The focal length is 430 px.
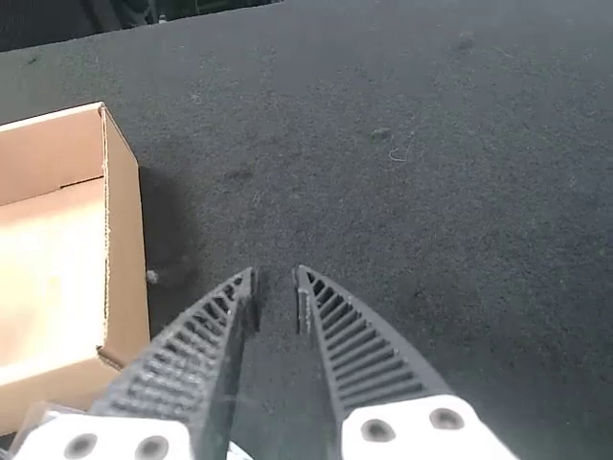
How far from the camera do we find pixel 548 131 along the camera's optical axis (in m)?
0.25

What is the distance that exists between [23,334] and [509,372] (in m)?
0.23

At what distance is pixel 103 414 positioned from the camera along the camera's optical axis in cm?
8.2

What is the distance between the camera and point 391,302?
0.672ft

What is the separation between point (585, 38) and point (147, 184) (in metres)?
0.30

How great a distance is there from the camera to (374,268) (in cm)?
21.5

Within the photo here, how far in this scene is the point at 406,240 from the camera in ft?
0.73

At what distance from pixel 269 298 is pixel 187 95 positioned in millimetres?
169

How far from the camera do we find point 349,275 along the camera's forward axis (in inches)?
8.46

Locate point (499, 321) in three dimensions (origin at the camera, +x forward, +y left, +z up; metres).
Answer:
(0.194, -0.089, -0.043)

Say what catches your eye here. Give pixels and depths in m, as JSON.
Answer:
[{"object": "box", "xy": [58, 241], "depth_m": 0.242}]

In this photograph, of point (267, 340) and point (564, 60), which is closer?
point (267, 340)

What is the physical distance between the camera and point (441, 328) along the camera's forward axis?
19.6cm

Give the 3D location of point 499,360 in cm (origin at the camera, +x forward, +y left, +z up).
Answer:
(18.5, -8.4, -5.7)

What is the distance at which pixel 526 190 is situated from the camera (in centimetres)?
23.1

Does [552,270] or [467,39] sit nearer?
[552,270]
